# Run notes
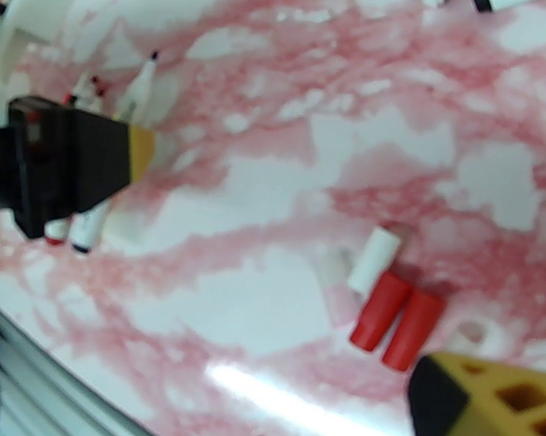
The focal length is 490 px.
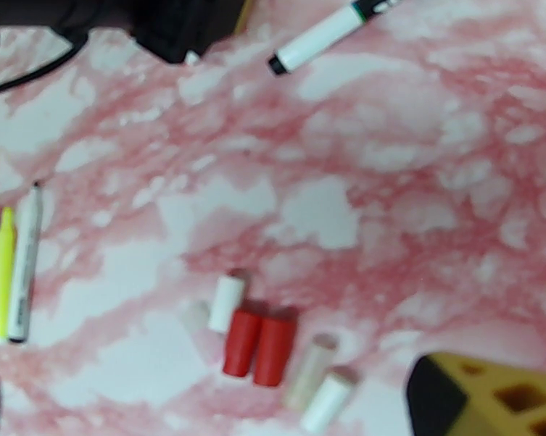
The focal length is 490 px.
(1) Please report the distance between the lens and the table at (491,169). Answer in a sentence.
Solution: From the lens, the table at (491,169) is about 232 mm away.
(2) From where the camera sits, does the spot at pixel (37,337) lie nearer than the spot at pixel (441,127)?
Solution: No.
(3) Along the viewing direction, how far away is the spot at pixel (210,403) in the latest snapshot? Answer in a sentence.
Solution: The spot at pixel (210,403) in the latest snapshot appears at a camera distance of 271 mm.
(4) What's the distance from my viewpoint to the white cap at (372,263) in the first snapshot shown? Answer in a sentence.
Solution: The white cap at (372,263) in the first snapshot shown appears at a camera distance of 226 mm.
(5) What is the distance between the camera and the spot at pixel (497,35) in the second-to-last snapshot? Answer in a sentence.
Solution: Seen from the camera, the spot at pixel (497,35) in the second-to-last snapshot lies at a depth of 221 mm.
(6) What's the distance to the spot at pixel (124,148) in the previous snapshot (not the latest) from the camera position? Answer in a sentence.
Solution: The spot at pixel (124,148) in the previous snapshot (not the latest) sits 259 mm from the camera.
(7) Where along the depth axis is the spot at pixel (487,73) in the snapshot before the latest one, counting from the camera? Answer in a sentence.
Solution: Along the camera's viewing axis, the spot at pixel (487,73) in the snapshot before the latest one is 222 mm out.
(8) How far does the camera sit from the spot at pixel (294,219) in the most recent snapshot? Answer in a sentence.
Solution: The estimated depth of the spot at pixel (294,219) in the most recent snapshot from the camera is 275 mm.
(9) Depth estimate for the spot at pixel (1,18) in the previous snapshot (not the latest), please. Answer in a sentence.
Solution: The depth of the spot at pixel (1,18) in the previous snapshot (not the latest) is 208 mm.
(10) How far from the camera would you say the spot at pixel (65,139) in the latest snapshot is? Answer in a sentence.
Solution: Along the camera's viewing axis, the spot at pixel (65,139) in the latest snapshot is 375 mm out.
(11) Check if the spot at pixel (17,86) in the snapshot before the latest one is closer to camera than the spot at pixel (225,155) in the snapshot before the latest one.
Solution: No.
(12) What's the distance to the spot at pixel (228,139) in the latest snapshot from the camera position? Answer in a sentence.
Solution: Relative to the camera, the spot at pixel (228,139) in the latest snapshot sits at a depth of 306 mm.
